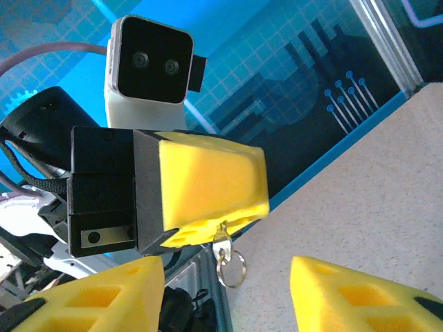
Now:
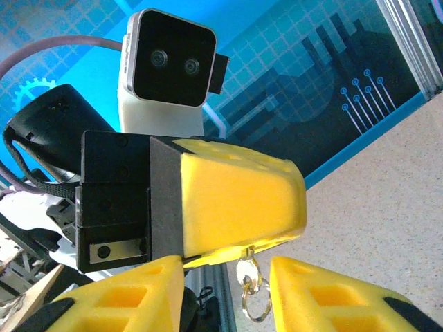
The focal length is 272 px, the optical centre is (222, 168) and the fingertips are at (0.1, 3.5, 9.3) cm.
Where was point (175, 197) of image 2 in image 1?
[155, 180]
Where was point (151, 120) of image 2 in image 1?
[136, 117]
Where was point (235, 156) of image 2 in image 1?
[208, 143]
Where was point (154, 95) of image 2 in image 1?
[137, 93]
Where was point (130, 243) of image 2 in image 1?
[119, 230]
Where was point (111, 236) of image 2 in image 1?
[100, 223]
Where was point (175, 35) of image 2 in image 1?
[155, 37]
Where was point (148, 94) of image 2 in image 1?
[131, 92]
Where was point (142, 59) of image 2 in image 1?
[125, 60]
